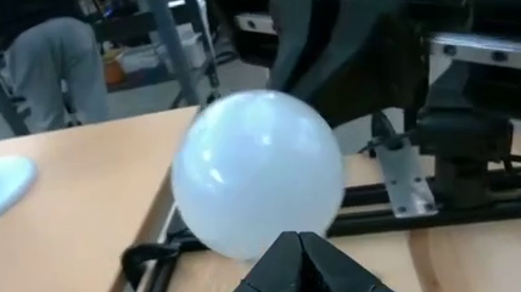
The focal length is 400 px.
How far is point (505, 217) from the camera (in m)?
0.448
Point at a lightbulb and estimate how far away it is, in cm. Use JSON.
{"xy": [257, 163], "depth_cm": 13.8}
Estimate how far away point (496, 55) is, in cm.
16.5
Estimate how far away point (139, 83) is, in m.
2.378
